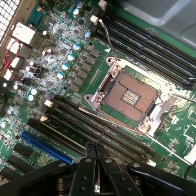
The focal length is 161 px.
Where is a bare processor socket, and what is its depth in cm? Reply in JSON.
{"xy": [132, 96], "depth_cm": 20.7}
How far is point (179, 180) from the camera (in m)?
0.084
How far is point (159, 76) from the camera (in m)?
0.203
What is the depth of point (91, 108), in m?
0.212
